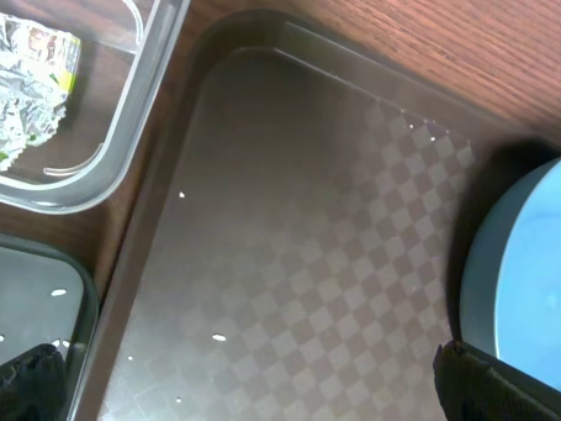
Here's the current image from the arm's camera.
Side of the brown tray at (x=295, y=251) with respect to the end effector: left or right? right
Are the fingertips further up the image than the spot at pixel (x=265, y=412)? yes
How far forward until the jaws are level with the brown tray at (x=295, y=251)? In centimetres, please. about 12.3 centimetres
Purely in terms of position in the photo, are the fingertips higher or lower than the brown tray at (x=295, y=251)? lower
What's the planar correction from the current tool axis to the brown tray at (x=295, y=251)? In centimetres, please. 2.7 centimetres right / 4.0 centimetres down
